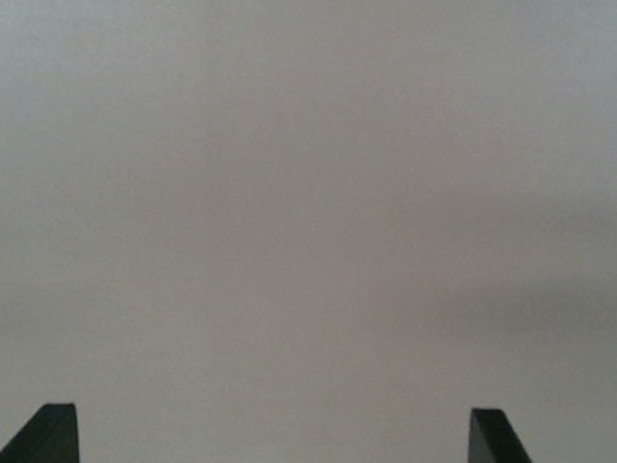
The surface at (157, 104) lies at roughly 565 millimeters from the camera.
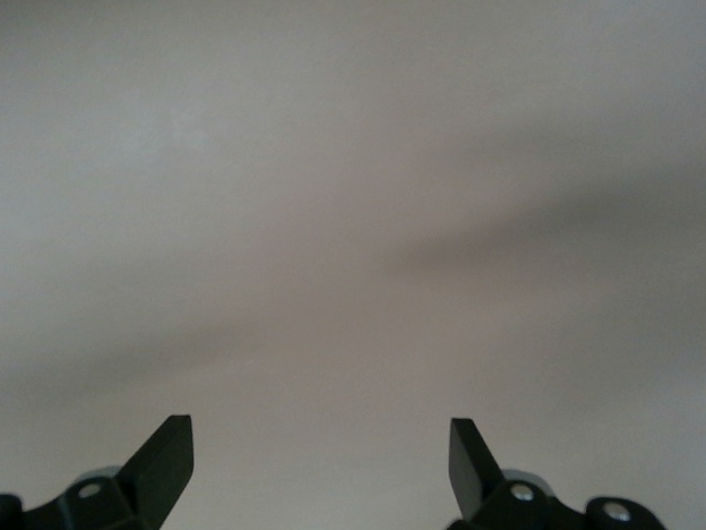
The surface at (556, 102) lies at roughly 394 millimeters from the camera.
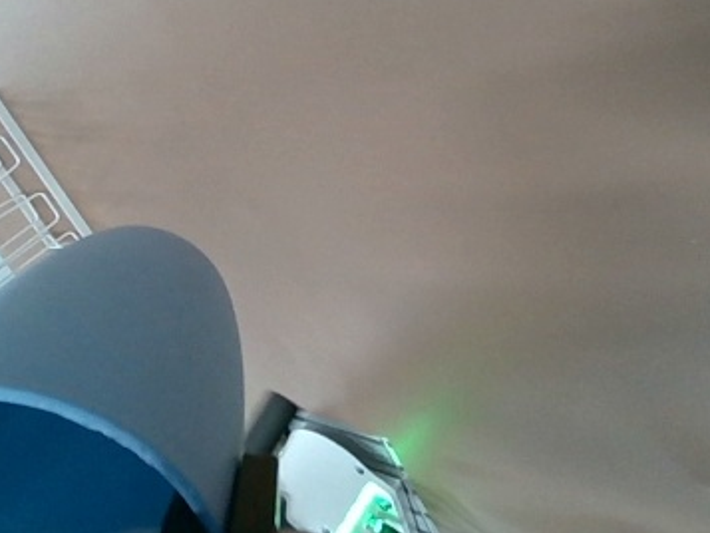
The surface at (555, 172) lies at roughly 478 millimeters from the camera.
